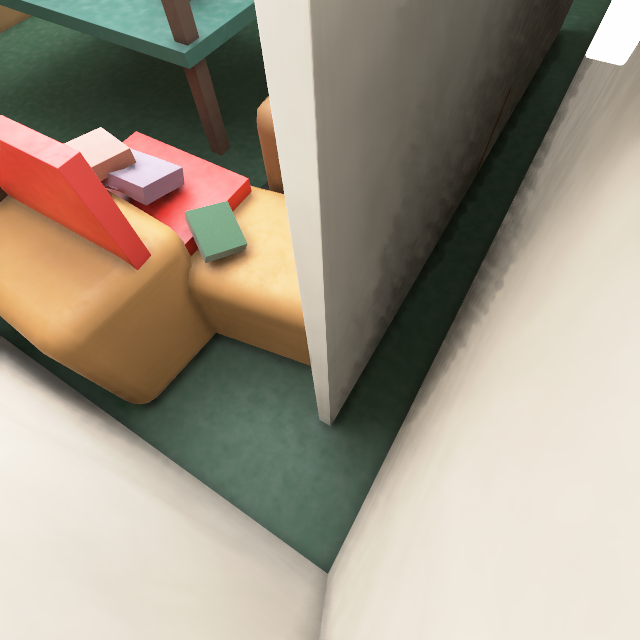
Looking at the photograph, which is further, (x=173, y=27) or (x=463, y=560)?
(x=173, y=27)

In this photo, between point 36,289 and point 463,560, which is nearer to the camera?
point 463,560

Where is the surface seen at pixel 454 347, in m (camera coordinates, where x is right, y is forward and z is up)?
(0.287, 0.796, -0.059)

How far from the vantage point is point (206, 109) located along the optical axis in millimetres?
1434

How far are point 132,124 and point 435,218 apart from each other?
204.3 cm

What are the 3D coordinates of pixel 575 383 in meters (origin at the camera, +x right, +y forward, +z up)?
(0.096, 0.140, -0.024)

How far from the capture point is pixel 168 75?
256.0cm

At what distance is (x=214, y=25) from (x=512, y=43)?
0.977 meters

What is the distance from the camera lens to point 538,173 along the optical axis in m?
0.984

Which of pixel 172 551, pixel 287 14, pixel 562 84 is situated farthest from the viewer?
pixel 562 84

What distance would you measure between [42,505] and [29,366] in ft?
3.825

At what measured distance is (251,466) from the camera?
4.383 ft

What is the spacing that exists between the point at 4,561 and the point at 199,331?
120.0 cm

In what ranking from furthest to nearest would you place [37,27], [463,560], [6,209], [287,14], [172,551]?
1. [37,27]
2. [6,209]
3. [172,551]
4. [287,14]
5. [463,560]

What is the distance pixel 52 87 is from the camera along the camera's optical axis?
2.541 meters

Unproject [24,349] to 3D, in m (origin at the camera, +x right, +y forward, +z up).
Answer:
(-1.264, 1.593, -0.126)

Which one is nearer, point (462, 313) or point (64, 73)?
point (462, 313)

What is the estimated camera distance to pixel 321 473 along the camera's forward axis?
131.6cm

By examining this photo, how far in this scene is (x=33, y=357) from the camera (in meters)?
1.574

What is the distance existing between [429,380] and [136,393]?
0.992 metres

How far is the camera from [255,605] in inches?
19.35

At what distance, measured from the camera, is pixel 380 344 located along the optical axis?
60.80 inches

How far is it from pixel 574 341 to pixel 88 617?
348 mm
